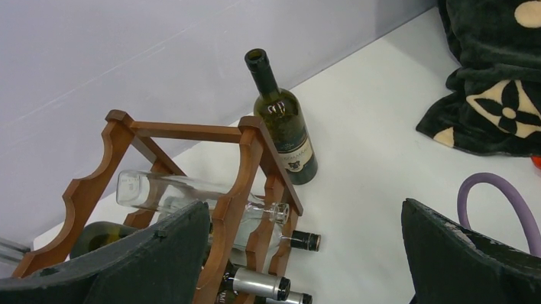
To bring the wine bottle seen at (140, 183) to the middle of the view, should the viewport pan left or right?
left
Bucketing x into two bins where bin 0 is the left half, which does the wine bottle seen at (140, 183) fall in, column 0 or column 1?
column 0
